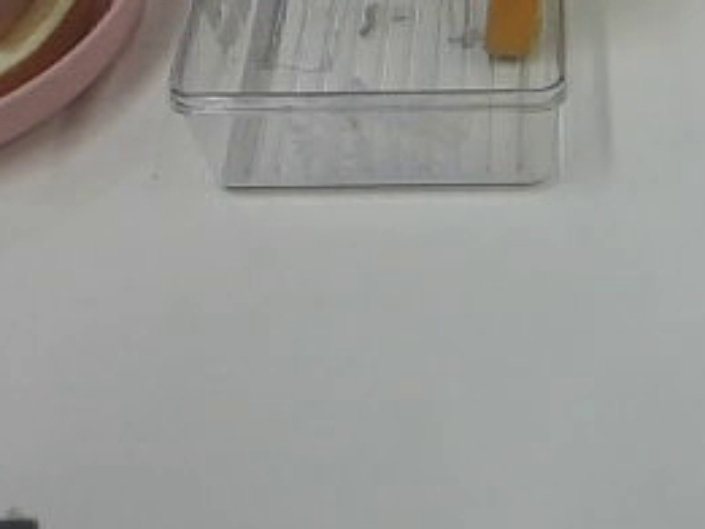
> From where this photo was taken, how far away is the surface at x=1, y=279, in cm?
approximately 47.4 centimeters
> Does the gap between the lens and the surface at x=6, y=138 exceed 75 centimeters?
nope
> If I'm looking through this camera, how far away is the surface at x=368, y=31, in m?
approximately 0.534 meters
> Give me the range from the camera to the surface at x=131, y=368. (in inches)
approximately 17.4 inches
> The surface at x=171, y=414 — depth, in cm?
approximately 42.8 centimeters
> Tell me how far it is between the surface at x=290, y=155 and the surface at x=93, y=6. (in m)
approximately 0.127 meters
